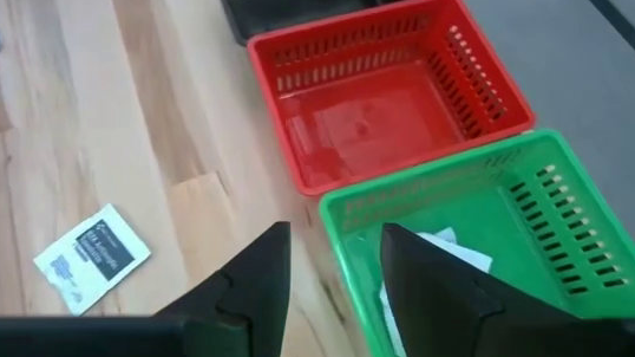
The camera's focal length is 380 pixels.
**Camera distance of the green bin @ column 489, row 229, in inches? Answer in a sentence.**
The camera sees the green bin @ column 489, row 229 at a depth of 10.4 inches.

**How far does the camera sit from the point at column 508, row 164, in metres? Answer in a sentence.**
The camera sees the point at column 508, row 164 at a depth of 0.253 metres.

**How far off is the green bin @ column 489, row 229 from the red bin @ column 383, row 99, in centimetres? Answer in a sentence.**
Measured point to point, the red bin @ column 383, row 99 and the green bin @ column 489, row 229 are 12.0 centimetres apart.

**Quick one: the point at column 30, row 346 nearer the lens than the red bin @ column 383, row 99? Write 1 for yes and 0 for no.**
1

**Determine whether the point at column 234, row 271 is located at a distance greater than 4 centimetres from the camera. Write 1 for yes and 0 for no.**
1

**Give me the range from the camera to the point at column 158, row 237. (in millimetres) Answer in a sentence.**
In this image, the depth of the point at column 158, row 237 is roughly 249 millimetres.

